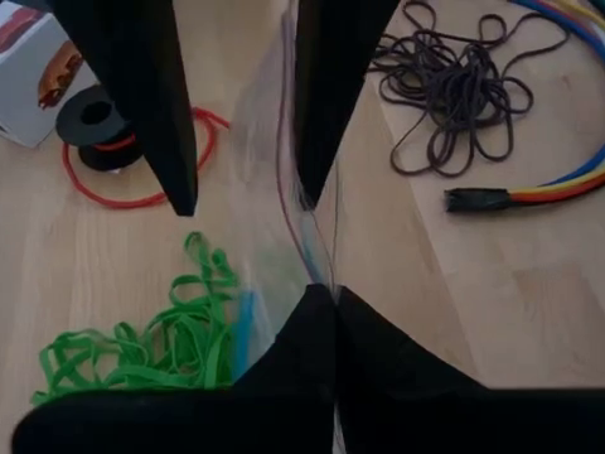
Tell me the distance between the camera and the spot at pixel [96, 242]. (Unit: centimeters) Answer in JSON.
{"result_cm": 30.8}
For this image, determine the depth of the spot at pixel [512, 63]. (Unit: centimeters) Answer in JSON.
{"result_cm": 34.5}
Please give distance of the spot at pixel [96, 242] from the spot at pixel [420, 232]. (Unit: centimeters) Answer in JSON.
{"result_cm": 24.0}
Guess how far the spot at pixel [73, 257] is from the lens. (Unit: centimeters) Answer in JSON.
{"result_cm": 30.4}
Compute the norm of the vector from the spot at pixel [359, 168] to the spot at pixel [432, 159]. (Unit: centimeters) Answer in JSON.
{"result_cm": 5.4}
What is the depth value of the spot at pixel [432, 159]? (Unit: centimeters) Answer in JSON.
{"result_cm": 30.4}
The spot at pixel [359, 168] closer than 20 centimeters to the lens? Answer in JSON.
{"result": false}
